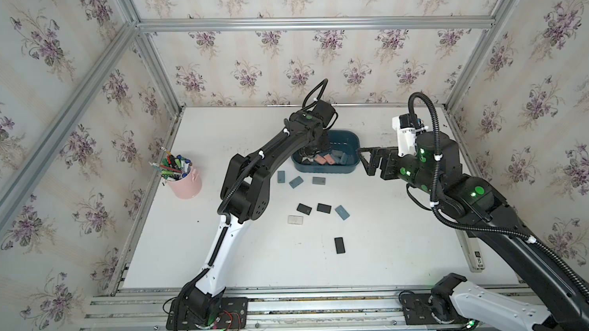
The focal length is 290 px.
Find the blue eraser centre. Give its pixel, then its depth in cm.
(344, 215), 91.1 cm
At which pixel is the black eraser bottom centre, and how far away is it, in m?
(339, 245), 0.851 m
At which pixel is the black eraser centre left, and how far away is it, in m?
(302, 208), 0.927 m
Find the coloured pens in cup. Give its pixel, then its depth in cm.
(173, 168), 90.6 cm
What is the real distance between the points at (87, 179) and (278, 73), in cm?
70.2
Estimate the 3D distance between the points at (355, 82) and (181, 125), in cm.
72.8
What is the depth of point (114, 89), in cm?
87.3
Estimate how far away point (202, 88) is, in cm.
117.5
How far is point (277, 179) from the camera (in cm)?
99.2
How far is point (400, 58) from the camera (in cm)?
111.1
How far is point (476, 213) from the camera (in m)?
0.463
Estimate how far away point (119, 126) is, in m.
0.900
